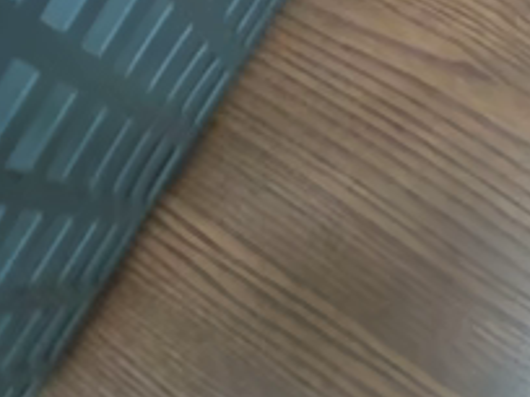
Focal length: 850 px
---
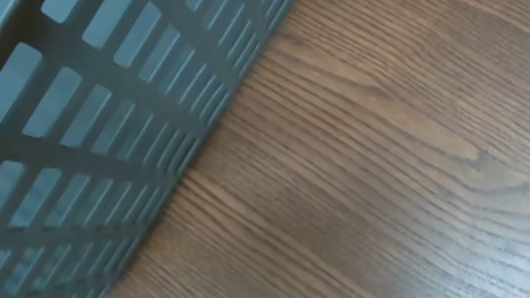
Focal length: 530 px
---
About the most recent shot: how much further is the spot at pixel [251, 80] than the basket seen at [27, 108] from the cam Close to 9.1 inches.
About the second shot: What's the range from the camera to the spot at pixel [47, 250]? Depth: 9.3 inches.
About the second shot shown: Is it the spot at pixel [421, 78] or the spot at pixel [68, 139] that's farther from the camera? I'd go with the spot at pixel [421, 78].
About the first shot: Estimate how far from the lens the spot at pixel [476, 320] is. About 14.0 inches.
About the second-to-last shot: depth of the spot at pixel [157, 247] Maybe 15.5 inches.
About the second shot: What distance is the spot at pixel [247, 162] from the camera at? Looks like 15.2 inches.
